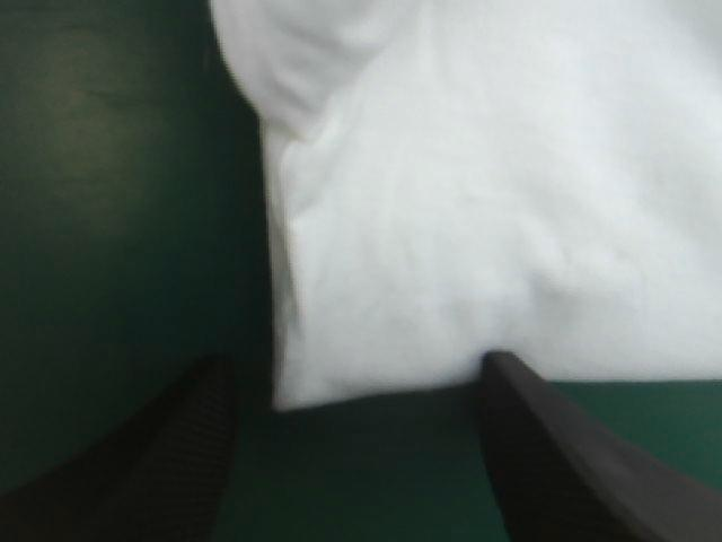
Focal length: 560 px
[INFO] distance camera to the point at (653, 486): 2.8 in
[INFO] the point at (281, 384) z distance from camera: 4.5 in
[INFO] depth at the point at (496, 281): 4.3 in
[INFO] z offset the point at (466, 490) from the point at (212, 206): 0.9 in
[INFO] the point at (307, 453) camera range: 4.9 in
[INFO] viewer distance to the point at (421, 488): 5.0 in
